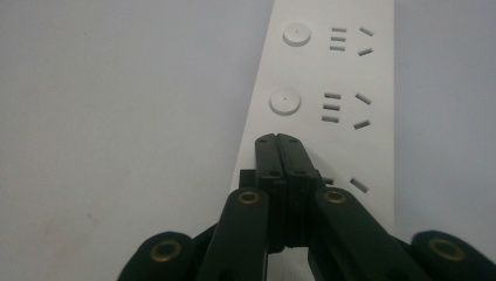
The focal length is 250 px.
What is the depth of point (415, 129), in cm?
15.1
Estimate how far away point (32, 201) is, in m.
0.147
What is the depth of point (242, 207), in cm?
6.8
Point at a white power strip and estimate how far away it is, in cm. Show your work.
Position in the image: (323, 98)
Endpoints: (248, 116), (392, 116)
Apparent span = 392 - 248 = 144 px
Actual span ≈ 6.9 cm
Distance = focal length * actual span / apparent span = 250 * 6.9 / 144 = 12.0 cm
